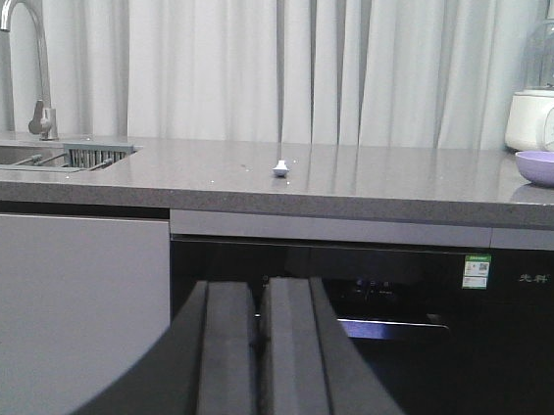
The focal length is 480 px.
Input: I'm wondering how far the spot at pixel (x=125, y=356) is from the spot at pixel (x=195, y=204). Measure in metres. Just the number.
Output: 0.35
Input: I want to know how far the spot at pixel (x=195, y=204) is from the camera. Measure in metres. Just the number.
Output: 0.90
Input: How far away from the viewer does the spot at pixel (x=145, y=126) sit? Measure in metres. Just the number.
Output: 1.51
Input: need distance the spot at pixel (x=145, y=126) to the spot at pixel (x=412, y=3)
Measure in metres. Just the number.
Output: 0.87
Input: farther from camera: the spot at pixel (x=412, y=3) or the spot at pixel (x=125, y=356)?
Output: spot at pixel (x=412, y=3)
